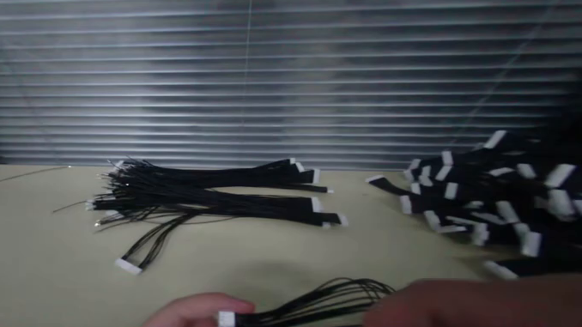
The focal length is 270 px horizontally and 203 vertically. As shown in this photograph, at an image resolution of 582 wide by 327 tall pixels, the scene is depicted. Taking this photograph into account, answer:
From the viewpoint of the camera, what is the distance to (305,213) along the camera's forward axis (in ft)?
1.209

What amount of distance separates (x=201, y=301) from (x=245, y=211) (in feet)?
0.737

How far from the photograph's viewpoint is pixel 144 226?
0.293 metres

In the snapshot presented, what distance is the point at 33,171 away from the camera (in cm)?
36.5

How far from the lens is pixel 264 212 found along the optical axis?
0.359 meters

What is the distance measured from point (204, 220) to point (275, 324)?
20.9 centimetres

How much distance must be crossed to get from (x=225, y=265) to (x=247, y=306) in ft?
0.443

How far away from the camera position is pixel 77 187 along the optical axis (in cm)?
33.9

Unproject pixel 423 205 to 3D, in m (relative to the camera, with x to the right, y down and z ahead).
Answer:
(0.164, 0.077, 0.421)

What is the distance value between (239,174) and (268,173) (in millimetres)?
47

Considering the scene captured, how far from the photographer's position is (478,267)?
31.7cm

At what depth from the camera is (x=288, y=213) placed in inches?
14.40

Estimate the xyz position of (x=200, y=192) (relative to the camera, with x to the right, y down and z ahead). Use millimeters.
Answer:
(-127, 56, 375)

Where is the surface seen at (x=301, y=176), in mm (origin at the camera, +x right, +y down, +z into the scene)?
(14, 30, 463)

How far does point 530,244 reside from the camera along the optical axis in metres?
0.351

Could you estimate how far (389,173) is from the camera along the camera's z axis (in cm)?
51.5
